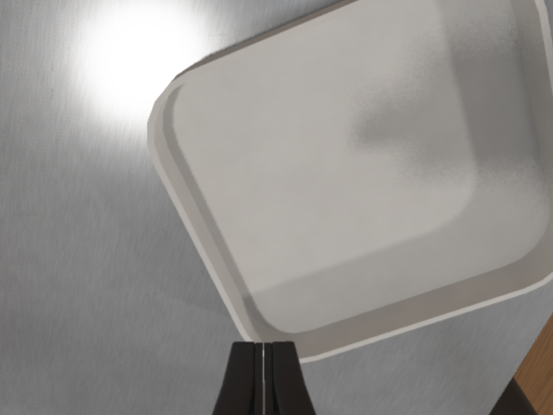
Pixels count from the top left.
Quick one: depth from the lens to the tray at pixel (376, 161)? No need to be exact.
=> The depth is 0.35 metres.
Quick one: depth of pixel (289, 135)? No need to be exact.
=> The depth is 0.34 metres.
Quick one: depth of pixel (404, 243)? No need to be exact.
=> The depth is 0.37 metres.
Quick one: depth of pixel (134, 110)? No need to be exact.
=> The depth is 0.33 metres.
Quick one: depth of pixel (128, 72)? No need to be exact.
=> The depth is 0.32 metres.
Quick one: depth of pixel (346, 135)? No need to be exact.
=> The depth is 0.34 metres.
